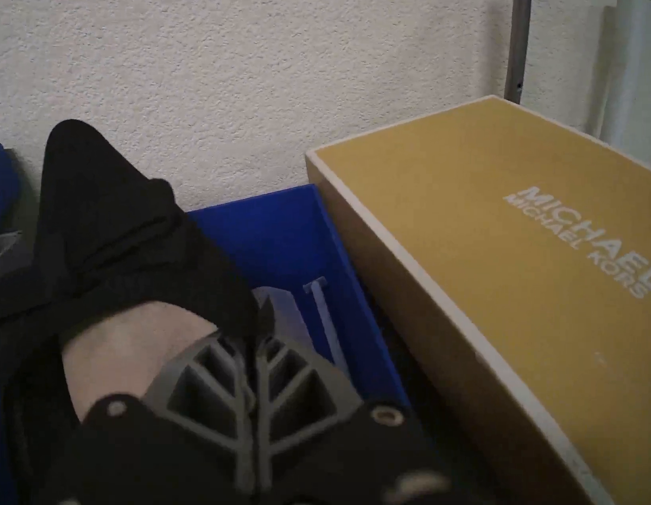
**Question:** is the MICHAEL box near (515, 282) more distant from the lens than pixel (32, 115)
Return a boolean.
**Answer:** false

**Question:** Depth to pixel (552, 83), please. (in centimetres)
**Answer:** about 35.8 cm

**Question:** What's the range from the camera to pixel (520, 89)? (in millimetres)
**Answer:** about 297 mm

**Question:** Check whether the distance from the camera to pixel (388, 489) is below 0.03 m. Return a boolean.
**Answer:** false

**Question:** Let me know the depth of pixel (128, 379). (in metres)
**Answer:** about 0.099 m

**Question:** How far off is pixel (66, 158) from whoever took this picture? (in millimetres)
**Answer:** about 119 mm

